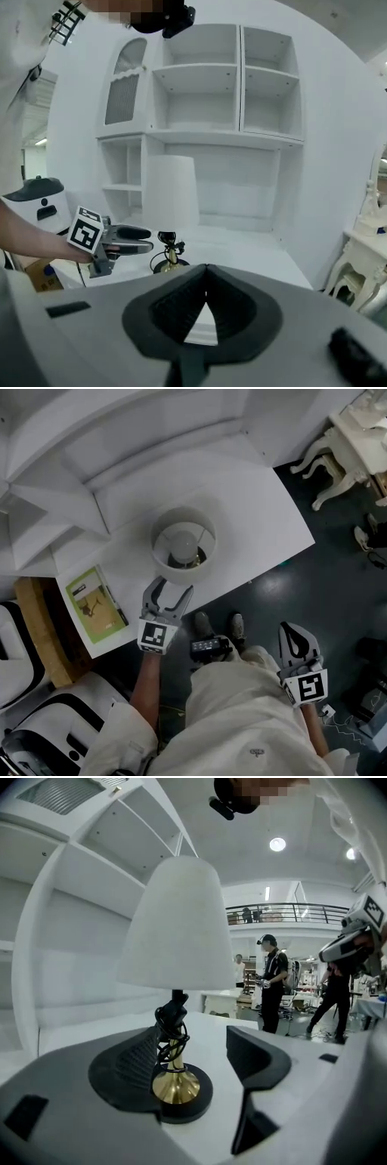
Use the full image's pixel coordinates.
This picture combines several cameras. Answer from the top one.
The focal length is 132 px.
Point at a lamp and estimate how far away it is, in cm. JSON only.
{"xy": [170, 199], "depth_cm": 29.2}
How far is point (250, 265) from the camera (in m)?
0.493
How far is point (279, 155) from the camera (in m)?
0.701
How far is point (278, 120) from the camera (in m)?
0.663
